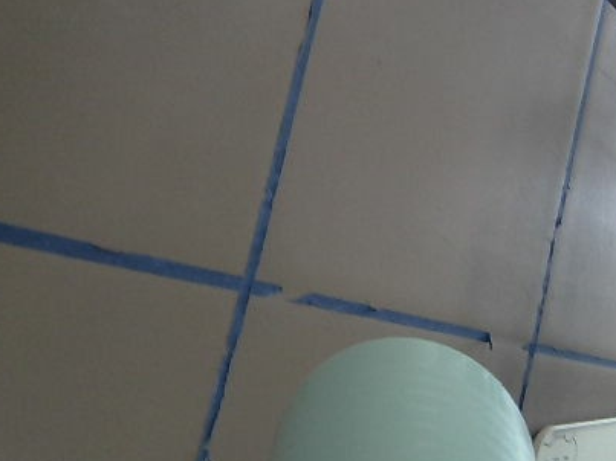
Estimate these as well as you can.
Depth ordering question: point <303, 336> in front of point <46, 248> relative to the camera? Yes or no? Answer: no
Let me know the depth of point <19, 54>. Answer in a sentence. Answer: The camera is 14.0 inches from point <19, 54>.
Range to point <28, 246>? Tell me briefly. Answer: Around 14.5 inches.
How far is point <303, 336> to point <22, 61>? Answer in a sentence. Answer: My estimate is 10.2 inches.
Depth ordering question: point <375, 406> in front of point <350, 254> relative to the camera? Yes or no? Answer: yes
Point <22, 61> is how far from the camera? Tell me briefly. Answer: Somewhere near 14.0 inches.
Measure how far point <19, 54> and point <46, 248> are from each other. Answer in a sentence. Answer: They're about 3.9 inches apart.
